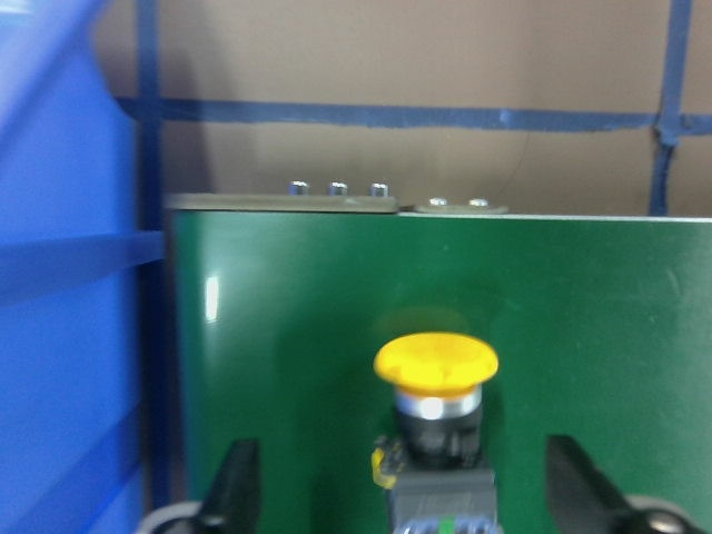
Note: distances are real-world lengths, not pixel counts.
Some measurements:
measured distance pixel <247, 29> to pixel <324, 421>: 17.4 centimetres
lens-to-pixel <324, 421> distance: 18.7 centimetres
range to pixel <676, 45>: 23.7 centimetres
more distant: pixel <180, 107> or pixel <214, 484>: pixel <180, 107>
range to pixel <247, 29>: 23.3 centimetres
true distance pixel <455, 70> to pixel <180, 107>: 12.7 centimetres
distance camera to pixel <378, 121>: 23.9 centimetres
